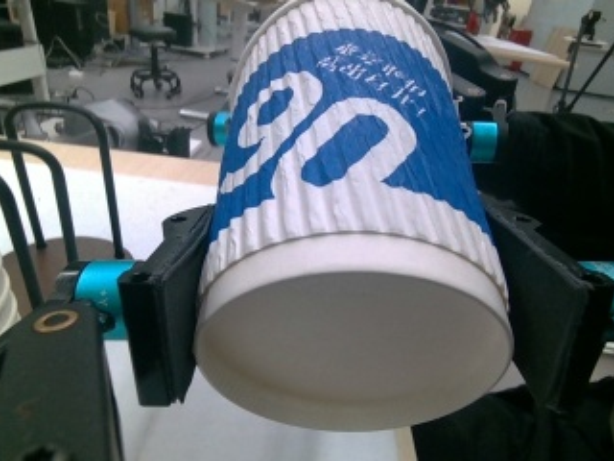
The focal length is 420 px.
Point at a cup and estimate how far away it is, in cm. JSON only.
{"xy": [355, 333], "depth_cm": 7.3}
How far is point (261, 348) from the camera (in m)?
0.076
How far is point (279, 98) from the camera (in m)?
0.094
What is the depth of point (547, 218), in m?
0.333
